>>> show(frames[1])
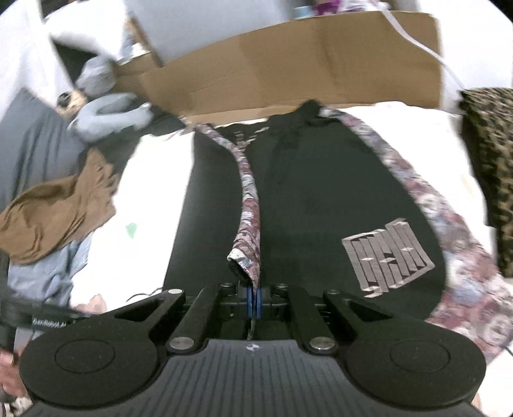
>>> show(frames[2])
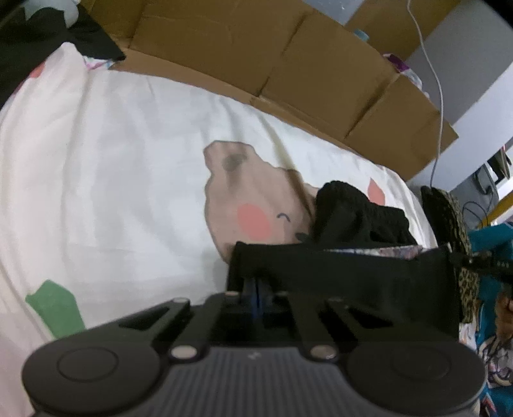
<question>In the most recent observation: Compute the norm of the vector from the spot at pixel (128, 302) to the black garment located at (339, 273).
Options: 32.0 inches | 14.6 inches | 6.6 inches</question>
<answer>6.6 inches</answer>
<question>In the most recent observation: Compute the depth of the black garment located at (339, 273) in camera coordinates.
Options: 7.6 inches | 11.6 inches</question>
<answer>7.6 inches</answer>
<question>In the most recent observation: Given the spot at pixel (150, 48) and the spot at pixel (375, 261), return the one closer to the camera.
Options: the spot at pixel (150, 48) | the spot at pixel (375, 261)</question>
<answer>the spot at pixel (375, 261)</answer>
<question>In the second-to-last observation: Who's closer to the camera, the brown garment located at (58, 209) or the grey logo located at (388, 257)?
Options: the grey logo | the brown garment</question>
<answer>the grey logo</answer>
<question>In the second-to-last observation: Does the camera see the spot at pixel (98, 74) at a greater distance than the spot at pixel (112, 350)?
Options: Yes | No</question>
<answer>Yes</answer>
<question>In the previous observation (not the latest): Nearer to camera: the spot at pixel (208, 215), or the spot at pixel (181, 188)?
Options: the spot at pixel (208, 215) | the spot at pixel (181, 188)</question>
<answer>the spot at pixel (208, 215)</answer>
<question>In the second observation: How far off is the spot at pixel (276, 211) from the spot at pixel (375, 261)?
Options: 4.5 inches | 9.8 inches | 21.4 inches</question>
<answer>4.5 inches</answer>
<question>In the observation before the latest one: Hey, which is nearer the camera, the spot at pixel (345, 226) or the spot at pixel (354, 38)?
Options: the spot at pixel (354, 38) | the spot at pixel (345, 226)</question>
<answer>the spot at pixel (345, 226)</answer>
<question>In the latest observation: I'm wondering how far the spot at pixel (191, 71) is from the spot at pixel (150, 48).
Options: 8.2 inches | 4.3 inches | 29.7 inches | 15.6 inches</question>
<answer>4.3 inches</answer>
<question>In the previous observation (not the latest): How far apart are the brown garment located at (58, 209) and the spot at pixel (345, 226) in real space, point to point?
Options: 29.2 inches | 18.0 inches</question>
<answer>29.2 inches</answer>
